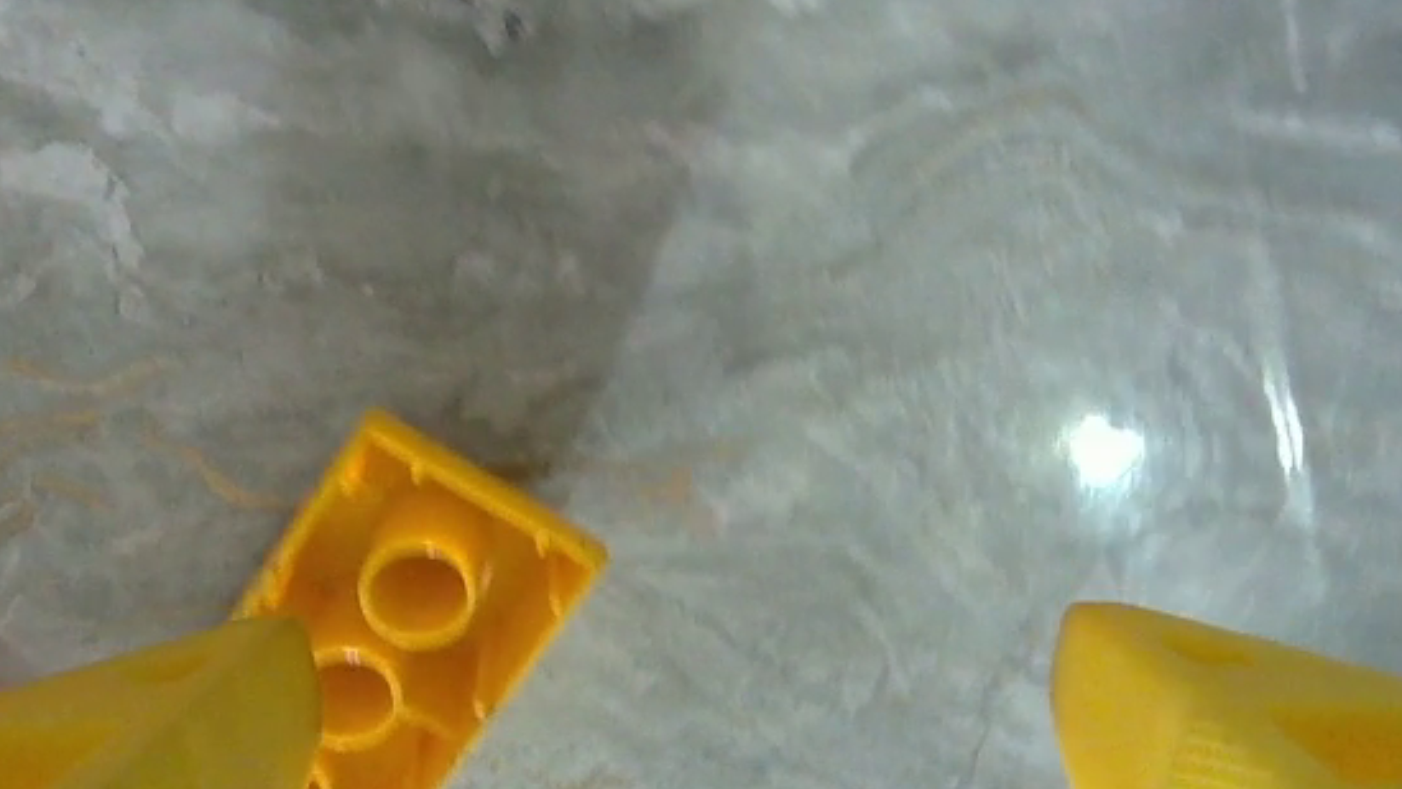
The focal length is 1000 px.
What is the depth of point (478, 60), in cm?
12.1
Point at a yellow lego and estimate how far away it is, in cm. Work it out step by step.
Location: (430, 578)
Edge pixels: (251, 585), (473, 741)
Apparent span = √((473 − 251)² + (741 − 585)²) = 271 px
Physical span ≈ 3.2 cm
Depth = focal length × physical span ÷ apparent span = 1000 × 3.2 ÷ 271 = 11.8 cm
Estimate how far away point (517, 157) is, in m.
0.124
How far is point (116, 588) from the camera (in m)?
0.132
